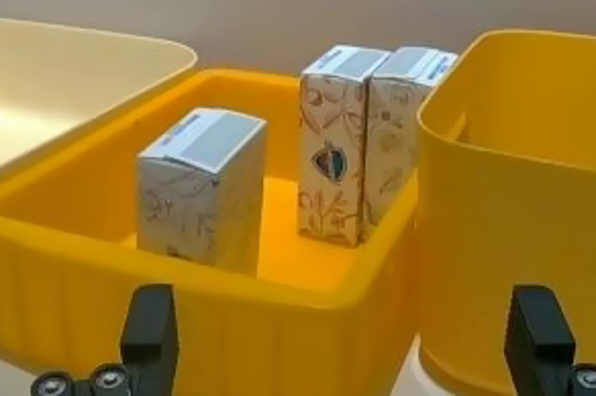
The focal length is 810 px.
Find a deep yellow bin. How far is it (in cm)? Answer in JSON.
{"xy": [288, 350], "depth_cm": 29.4}
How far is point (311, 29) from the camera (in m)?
0.527
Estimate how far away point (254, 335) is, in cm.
29.6
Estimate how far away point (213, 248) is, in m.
0.320
